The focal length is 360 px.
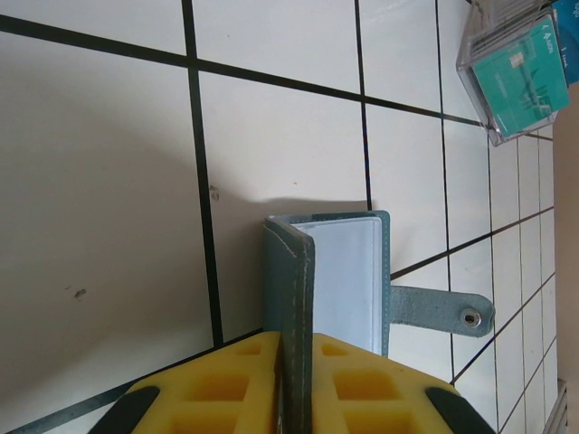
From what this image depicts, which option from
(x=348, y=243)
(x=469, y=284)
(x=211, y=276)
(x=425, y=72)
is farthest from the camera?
(x=469, y=284)

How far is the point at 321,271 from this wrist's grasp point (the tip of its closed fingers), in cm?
7.1

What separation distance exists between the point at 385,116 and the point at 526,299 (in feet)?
1.16

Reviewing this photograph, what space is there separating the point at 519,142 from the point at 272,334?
1.412 feet

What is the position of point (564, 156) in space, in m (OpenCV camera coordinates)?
(0.438, -0.098, 0.559)

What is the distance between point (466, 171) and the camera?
291 millimetres

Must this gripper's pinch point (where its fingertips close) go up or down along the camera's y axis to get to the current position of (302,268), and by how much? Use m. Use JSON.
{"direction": "up", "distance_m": 0.024}

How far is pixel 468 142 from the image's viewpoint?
0.963 ft

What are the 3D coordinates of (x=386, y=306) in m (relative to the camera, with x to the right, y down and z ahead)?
(0.053, 0.047, 0.191)

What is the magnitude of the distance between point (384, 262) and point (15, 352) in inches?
6.33

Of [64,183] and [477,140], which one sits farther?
[477,140]

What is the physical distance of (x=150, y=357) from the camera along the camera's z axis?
4.34 inches

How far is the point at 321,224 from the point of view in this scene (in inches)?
6.42

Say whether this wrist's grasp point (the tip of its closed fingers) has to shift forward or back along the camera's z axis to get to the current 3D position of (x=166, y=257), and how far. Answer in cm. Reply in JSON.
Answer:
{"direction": "forward", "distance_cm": 2.0}

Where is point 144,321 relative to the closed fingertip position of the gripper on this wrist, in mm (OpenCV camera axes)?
(-45, -3, 15)

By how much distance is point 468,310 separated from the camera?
170 mm

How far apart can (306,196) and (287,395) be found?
9.6 cm

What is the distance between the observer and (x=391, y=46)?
0.685 feet

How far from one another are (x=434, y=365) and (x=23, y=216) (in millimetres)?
257

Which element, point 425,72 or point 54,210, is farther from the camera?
point 425,72

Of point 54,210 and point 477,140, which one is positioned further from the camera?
point 477,140

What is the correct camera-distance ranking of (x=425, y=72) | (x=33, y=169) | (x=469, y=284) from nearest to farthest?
(x=33, y=169)
(x=425, y=72)
(x=469, y=284)

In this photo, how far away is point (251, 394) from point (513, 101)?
332mm

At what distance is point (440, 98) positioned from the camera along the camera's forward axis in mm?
256

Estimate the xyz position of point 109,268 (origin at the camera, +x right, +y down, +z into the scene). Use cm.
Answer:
(-5.1, 1.4, 10.2)

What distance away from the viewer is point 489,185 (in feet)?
1.08

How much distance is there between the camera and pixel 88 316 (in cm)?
9.8
